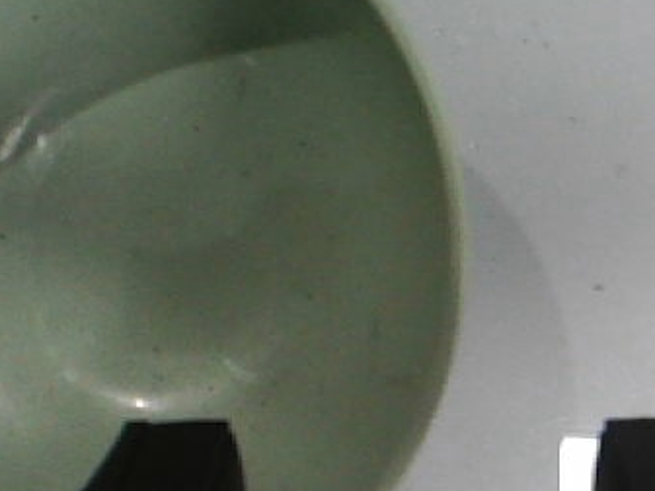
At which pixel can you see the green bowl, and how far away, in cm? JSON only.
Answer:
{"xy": [112, 221], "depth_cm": 22.3}

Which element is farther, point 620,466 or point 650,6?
point 650,6

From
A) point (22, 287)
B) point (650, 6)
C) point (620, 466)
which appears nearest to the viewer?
point (620, 466)

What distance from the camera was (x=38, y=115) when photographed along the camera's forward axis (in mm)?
223

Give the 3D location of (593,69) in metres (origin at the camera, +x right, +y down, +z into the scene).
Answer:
(0.058, -0.039, 0.207)

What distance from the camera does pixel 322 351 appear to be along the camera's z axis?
207mm

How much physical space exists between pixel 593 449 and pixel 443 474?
34 mm

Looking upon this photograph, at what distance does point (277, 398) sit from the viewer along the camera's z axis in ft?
0.69

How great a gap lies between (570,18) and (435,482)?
4.23 inches

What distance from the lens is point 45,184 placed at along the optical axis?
0.739ft

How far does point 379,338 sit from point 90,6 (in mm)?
92

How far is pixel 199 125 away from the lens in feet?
0.72

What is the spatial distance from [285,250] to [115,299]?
41mm

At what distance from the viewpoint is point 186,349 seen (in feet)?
0.73

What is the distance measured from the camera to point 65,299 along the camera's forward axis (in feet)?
0.74

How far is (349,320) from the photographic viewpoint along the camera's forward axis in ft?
0.67

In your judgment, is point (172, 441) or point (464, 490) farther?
point (464, 490)

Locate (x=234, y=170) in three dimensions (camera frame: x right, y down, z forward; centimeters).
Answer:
(-2.1, -1.7, 21.8)
